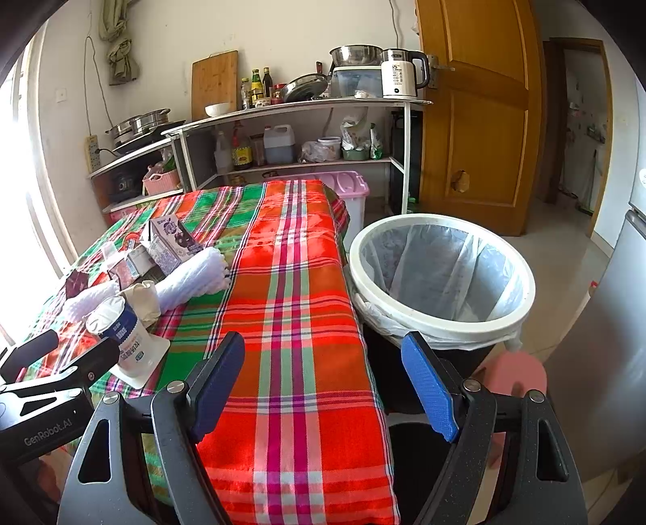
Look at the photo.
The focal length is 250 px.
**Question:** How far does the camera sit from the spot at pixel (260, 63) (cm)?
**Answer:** 100.7

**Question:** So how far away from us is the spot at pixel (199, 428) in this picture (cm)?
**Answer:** 5.8

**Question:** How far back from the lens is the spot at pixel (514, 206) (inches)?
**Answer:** 44.2

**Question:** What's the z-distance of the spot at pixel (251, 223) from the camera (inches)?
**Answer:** 15.1

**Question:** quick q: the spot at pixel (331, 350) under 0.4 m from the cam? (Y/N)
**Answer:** Y

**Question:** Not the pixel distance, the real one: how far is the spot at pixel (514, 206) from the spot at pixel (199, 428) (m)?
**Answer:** 1.661

